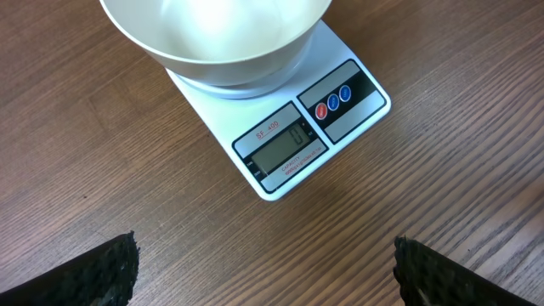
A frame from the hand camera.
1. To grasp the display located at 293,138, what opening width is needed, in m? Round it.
The display located at 293,138 has a width of 0.02 m.
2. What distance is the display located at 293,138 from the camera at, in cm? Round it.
Seen from the camera, the display located at 293,138 lies at a depth of 24 cm.
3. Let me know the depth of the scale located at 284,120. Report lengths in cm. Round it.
In this image, the depth of the scale located at 284,120 is roughly 25 cm.
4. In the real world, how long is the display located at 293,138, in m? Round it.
The true length of the display located at 293,138, not its pixel size, is 0.05 m.
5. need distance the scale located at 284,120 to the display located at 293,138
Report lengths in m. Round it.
The distance from the scale located at 284,120 to the display located at 293,138 is 0.02 m.
